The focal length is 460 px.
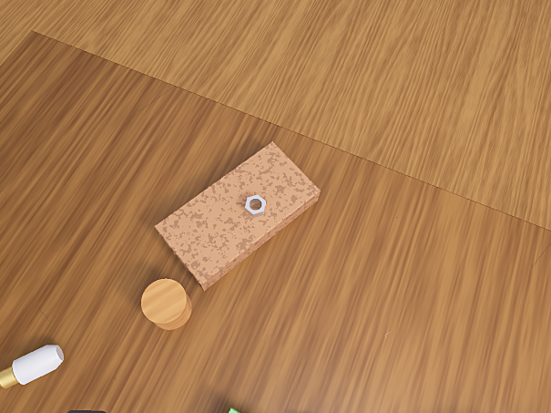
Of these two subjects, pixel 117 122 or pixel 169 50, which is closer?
pixel 117 122

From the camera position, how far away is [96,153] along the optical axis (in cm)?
43.0

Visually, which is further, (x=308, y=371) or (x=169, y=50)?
(x=169, y=50)

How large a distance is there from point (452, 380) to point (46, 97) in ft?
1.479

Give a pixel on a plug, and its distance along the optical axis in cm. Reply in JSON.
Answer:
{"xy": [31, 366], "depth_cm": 33.6}

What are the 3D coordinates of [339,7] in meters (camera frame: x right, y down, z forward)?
(0.213, -0.664, 1.522)

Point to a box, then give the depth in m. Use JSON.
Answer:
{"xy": [225, 221], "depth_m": 0.383}

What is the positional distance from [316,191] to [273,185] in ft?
0.123

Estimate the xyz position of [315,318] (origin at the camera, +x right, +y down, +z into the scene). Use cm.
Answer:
(3.3, 9.2, 37.6)

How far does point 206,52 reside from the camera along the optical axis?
1.427 meters

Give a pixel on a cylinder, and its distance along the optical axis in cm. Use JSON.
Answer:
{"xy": [167, 304], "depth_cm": 34.6}

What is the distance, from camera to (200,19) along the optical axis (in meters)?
1.480

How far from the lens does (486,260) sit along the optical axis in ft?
1.317

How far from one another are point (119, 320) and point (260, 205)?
14.7cm

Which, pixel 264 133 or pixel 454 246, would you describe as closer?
pixel 454 246

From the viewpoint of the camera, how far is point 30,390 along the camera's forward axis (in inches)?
13.67

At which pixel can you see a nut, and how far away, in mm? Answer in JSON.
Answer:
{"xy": [252, 201], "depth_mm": 386}

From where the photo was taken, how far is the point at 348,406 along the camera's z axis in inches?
13.81

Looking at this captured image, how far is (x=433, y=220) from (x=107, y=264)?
0.291 m

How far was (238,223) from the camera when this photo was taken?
38.2cm

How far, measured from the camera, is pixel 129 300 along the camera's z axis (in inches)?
14.83
